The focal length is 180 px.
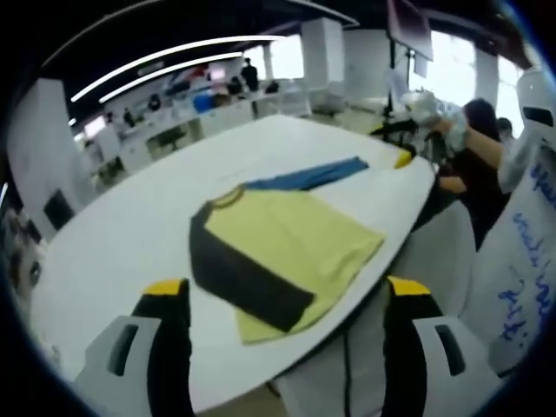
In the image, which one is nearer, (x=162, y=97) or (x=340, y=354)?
(x=340, y=354)

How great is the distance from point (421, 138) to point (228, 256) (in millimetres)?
506

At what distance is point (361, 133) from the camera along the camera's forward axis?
9.050 ft

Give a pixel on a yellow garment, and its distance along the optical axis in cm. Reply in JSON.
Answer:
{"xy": [286, 248], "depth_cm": 39.3}

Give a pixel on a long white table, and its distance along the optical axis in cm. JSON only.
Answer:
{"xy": [129, 235], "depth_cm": 44.8}

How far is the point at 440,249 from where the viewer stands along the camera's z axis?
12.42 inches

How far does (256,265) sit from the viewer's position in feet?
1.186

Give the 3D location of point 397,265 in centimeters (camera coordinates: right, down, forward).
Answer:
(24.1, 13.2, 32.9)

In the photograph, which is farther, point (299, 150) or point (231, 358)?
point (299, 150)

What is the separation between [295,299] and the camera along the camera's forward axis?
29.7 cm

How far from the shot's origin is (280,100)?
2.241 meters

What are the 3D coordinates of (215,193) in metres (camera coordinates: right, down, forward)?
(-0.231, -0.035, 0.580)

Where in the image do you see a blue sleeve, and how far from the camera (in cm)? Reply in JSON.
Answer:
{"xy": [309, 176], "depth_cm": 59.2}

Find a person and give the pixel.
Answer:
(473,148)

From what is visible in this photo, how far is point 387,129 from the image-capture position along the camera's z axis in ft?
1.313

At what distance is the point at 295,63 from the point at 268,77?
4.498ft

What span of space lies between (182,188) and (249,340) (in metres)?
0.581

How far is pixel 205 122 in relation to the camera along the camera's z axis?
210.5 cm

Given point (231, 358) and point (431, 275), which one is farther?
point (431, 275)

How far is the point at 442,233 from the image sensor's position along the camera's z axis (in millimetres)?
329

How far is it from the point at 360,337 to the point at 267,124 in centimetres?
118.3
